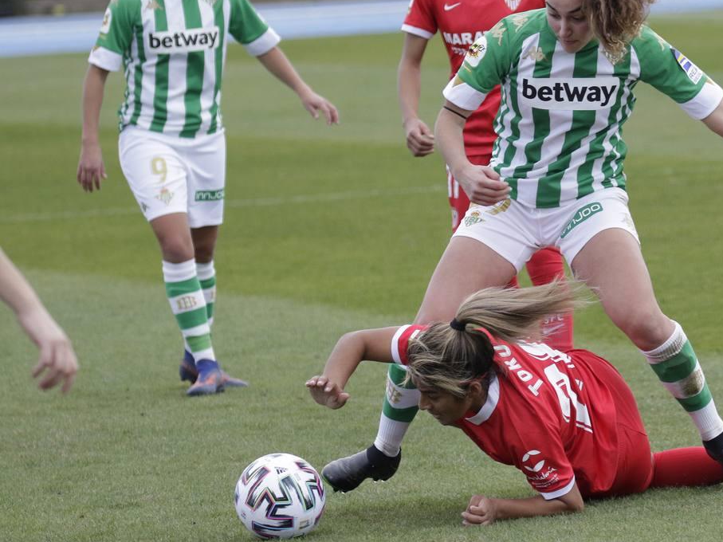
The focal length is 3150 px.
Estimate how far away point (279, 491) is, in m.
9.508
